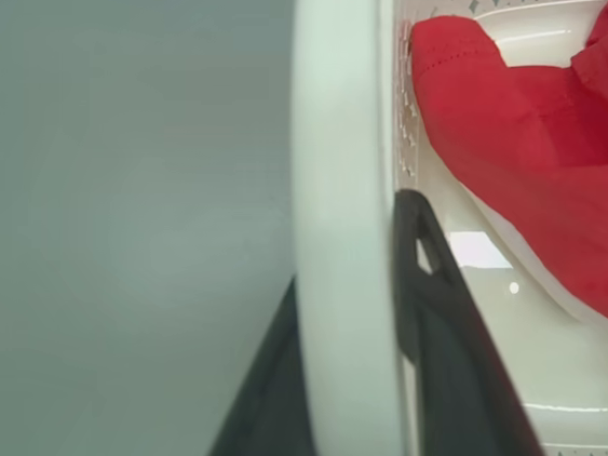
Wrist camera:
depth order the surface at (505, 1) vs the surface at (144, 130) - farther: the surface at (144, 130)
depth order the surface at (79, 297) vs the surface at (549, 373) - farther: the surface at (79, 297)
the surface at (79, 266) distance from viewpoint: 24.7 centimeters
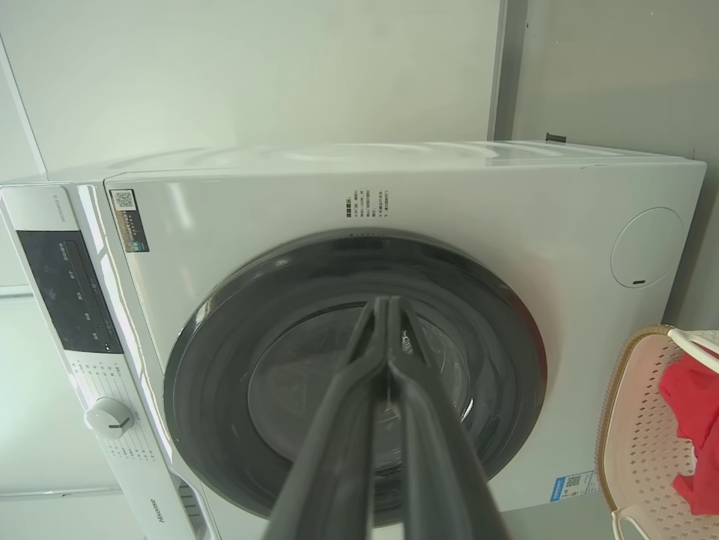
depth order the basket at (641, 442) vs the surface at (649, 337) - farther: the basket at (641, 442)
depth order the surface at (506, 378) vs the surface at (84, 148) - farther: the surface at (84, 148)
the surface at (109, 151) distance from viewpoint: 103.1 centimeters
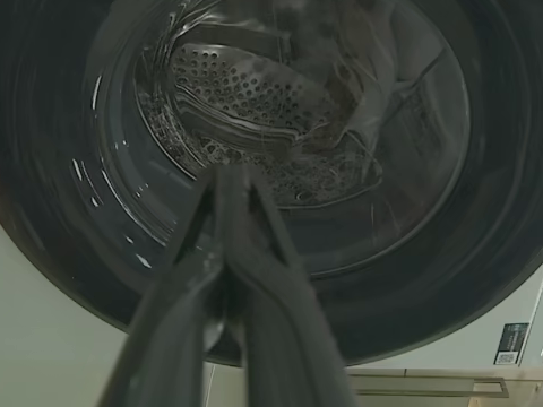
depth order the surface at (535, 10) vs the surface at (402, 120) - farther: the surface at (402, 120)
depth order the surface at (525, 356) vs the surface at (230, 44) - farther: the surface at (525, 356)
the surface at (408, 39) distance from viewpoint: 40.5 centimeters
